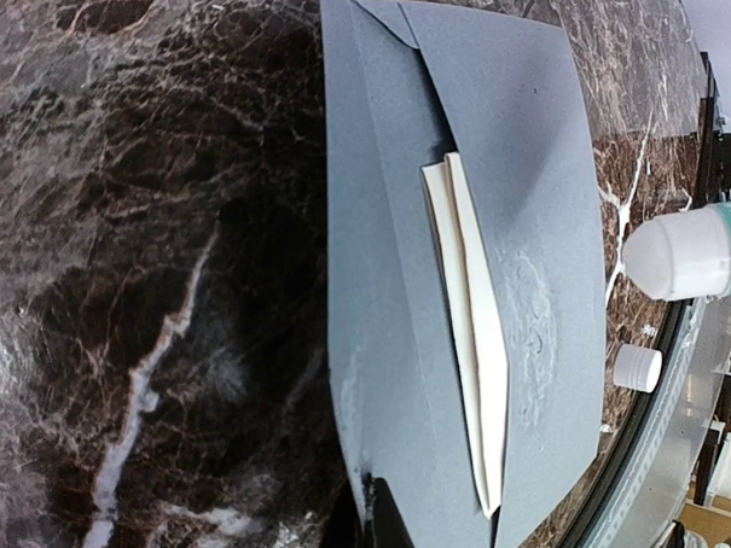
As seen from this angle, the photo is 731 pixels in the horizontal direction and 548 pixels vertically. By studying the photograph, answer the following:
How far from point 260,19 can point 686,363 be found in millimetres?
418

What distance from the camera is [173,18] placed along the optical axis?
68mm

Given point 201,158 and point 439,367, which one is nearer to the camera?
point 201,158

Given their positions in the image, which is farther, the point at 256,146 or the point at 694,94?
the point at 694,94

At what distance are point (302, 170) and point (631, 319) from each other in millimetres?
206

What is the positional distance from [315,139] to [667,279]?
0.280 ft

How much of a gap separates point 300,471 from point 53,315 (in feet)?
0.218

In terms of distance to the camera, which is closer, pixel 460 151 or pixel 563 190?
pixel 460 151

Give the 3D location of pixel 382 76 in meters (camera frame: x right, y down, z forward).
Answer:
(0.004, -0.048, 0.093)

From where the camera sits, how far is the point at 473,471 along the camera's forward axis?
12.7 centimetres

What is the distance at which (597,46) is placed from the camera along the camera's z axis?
6.57 inches

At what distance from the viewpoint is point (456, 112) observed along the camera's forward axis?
4.20 inches

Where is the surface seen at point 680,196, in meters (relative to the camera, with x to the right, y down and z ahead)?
(0.249, -0.062, 0.259)

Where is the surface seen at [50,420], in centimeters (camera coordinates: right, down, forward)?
(-6.2, 2.9, 6.1)

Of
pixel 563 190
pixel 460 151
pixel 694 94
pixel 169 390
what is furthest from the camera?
pixel 694 94

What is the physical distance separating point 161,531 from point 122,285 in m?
0.057

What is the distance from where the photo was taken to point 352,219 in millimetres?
92

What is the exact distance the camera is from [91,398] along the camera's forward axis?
0.066 meters

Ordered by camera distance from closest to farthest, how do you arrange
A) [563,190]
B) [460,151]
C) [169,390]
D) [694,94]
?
1. [169,390]
2. [460,151]
3. [563,190]
4. [694,94]

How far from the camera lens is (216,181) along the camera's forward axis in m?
0.078

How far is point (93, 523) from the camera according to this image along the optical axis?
0.215 feet

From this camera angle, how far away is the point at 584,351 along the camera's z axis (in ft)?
0.525

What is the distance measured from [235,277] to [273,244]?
0.011 metres
